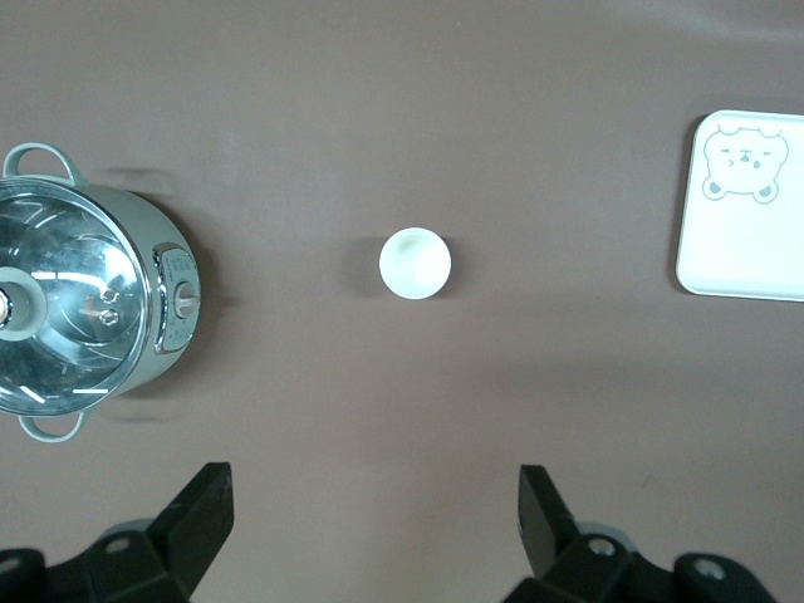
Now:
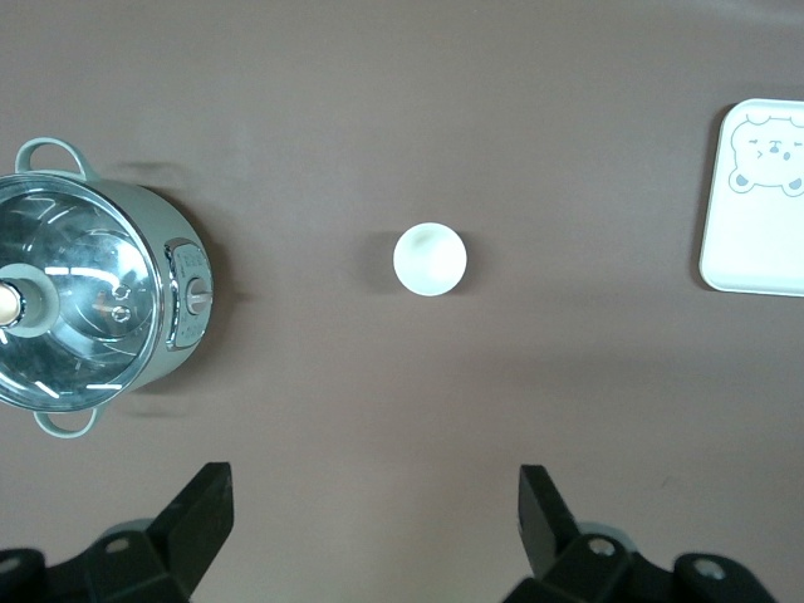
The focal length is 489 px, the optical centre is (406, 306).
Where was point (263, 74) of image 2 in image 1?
[251, 82]
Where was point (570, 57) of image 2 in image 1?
[550, 68]
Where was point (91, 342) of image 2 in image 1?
[77, 346]
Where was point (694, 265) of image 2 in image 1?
[671, 270]
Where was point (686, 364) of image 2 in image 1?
[665, 366]
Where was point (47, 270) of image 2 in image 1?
[34, 274]
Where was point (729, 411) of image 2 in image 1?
[706, 411]
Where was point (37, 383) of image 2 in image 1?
[22, 388]
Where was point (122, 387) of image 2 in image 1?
[108, 391]
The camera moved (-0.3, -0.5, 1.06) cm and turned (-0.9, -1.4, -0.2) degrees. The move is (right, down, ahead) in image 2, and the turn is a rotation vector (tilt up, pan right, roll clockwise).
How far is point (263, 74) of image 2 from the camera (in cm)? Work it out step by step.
In image 1: (251, 82)
Lens distortion: small
Without the rotation = (251, 82) rotated by (0.9, 1.4, 0.2) degrees = (264, 74)
Shift in x = 264 − 263 = 1 px, too small to triangulate
Estimated depth ≈ 57.5 cm
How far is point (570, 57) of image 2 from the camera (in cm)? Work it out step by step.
In image 1: (550, 68)
Lens distortion: small
Without the rotation = (550, 68) rotated by (0.9, 1.4, 0.2) degrees = (565, 57)
Shift in x = 565 − 570 = -5 px, too small to triangulate
Estimated depth ≈ 56.1 cm
